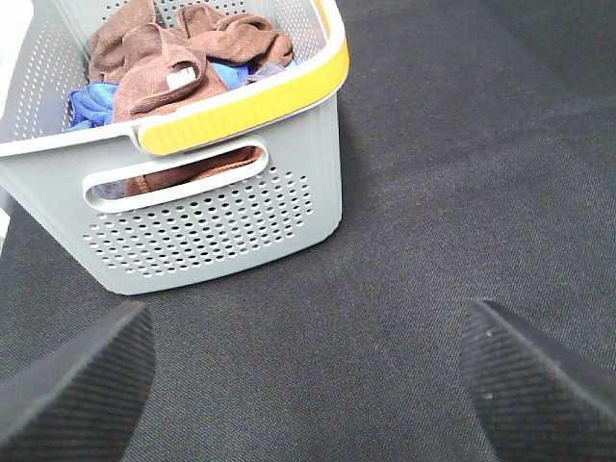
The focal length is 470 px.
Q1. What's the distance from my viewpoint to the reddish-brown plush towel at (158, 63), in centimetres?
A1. 49.3 cm

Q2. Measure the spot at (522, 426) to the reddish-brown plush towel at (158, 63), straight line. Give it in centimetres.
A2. 48.5 cm

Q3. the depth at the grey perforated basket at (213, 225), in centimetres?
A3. 36.6 cm

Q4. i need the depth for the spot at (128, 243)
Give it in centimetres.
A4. 36.1 cm

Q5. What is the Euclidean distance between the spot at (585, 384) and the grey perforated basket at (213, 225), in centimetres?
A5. 31.1 cm

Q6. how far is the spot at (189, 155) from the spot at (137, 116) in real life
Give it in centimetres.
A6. 16.8 cm

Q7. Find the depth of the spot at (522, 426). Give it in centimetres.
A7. 9.3 cm

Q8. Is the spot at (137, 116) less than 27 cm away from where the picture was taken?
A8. No

